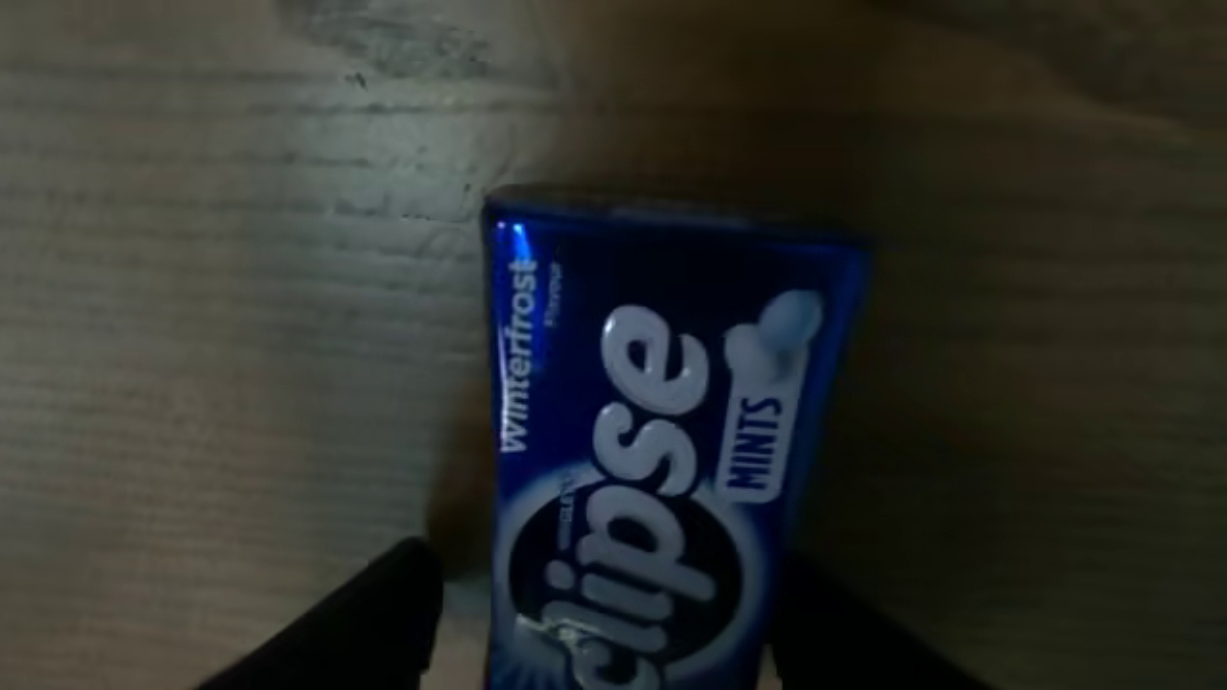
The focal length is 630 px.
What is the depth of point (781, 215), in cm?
8.2
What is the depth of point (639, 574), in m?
0.069
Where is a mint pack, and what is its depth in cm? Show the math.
Location: (660, 460)
Edge pixels: (497, 445), (817, 445)
Size in pixels = 817 - 497 = 320 px
Real size ~ 3.4 cm
Depth = focal length * real size / size in pixels = 630 * 3.4 / 320 = 6.7 cm
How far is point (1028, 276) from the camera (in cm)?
8.3
